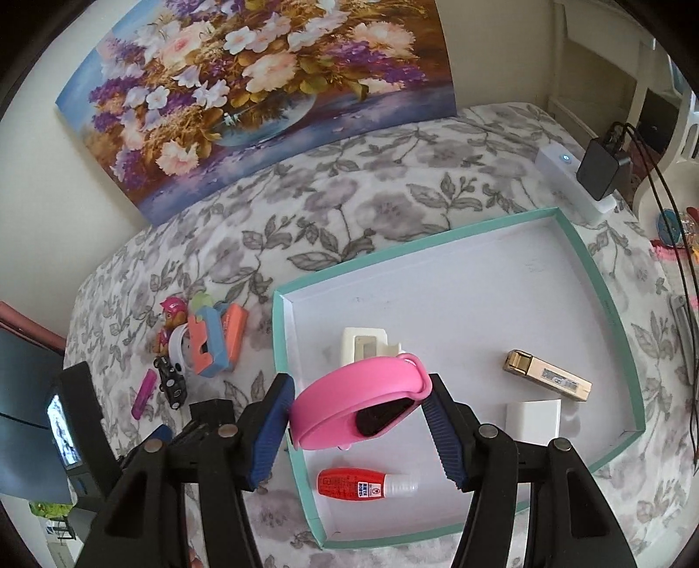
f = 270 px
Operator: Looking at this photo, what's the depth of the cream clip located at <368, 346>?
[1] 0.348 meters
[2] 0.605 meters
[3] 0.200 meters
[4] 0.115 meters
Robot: [3] 0.200 meters
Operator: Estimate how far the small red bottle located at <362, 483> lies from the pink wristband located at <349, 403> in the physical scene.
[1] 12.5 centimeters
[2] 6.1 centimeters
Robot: [1] 12.5 centimeters
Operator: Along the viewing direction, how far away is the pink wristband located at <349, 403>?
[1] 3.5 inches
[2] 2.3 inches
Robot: [1] 3.5 inches
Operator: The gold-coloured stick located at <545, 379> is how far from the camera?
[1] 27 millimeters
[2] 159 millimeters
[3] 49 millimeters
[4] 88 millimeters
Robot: [2] 159 millimeters
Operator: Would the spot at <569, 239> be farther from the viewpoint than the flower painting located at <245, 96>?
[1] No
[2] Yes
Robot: [1] No
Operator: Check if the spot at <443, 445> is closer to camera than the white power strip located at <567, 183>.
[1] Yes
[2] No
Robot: [1] Yes
